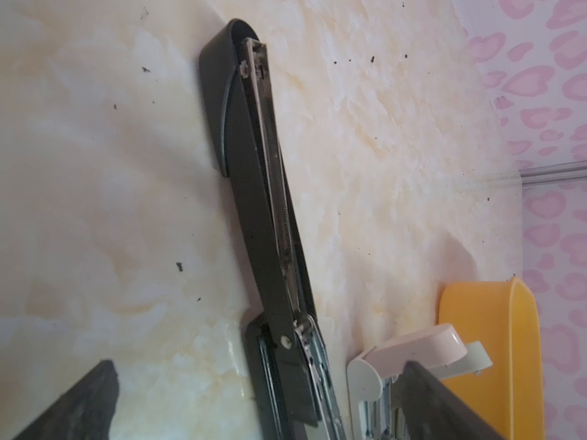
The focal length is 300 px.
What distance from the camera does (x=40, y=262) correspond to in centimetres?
9.5

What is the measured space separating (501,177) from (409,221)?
0.451 meters

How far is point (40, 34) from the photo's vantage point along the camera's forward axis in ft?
0.316

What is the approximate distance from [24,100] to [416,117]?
0.357m

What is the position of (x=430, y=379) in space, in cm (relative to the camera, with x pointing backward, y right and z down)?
(-8.8, 3.6, 4.0)

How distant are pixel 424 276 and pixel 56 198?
0.337 metres

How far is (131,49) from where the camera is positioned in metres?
0.121

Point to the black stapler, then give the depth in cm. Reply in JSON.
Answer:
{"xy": [264, 173], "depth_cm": 13.8}

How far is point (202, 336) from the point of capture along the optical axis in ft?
0.463

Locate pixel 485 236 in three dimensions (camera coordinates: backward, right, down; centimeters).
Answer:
(-53.2, 30.7, 2.4)

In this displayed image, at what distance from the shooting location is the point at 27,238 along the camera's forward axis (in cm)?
9.2

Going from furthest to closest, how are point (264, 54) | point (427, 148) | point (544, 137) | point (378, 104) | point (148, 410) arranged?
point (544, 137), point (427, 148), point (378, 104), point (264, 54), point (148, 410)

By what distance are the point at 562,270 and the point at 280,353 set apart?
2.790 ft

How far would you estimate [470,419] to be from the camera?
7.5cm

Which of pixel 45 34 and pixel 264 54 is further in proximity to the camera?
pixel 264 54

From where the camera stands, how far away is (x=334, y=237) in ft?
0.741

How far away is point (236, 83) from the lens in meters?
0.135

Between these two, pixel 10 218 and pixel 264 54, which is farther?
pixel 264 54
